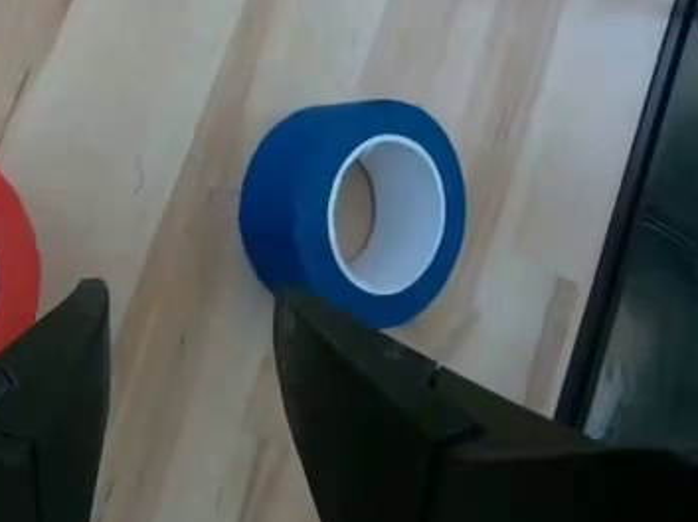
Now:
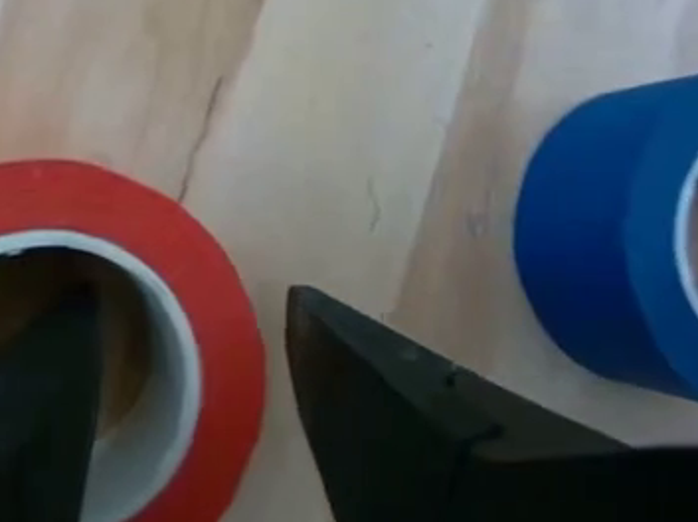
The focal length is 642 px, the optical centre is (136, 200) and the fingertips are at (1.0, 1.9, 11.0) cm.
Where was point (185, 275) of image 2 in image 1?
out of view
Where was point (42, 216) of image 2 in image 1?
out of view
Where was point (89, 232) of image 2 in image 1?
out of view
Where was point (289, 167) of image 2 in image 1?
[77, 141]
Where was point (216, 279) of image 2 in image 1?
[13, 219]
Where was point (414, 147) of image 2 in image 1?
[172, 135]
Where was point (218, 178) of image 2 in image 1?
[23, 145]
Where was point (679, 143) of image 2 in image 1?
[335, 150]
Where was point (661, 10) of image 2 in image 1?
[354, 48]
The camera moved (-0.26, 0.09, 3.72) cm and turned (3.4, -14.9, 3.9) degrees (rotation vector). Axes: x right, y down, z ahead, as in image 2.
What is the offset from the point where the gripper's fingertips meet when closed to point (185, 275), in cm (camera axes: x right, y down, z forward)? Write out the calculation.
Match in image 1: out of view, so can't triangulate
Depth: about 10.4 cm
Right of the camera = (x - centre x) * depth / focal length = (185 - 136) * 10.4 / 642 = 0.8 cm
Down from the camera = (y - centre y) * depth / focal length = (275 - 200) * 10.4 / 642 = 1.2 cm
From the fingertips = (right, down, depth) - fingertips = (0.8, 1.2, 10.4) - (1.0, 1.9, 11.0) = (-0.2, -0.7, -0.6) cm
Between the fingers? yes
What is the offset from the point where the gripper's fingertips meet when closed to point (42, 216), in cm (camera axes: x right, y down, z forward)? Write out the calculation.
Match in image 1: out of view, so can't triangulate
Depth: about 10.4 cm
Right of the camera = (x - centre x) * depth / focal length = (42 - 136) * 10.4 / 642 = -1.5 cm
Down from the camera = (y - centre y) * depth / focal length = (216 - 200) * 10.4 / 642 = 0.3 cm
From the fingertips = (right, down, depth) - fingertips = (-1.5, 0.3, 10.4) - (1.0, 1.9, 11.0) = (-2.5, -1.6, -0.6) cm
Between the fingers? maybe
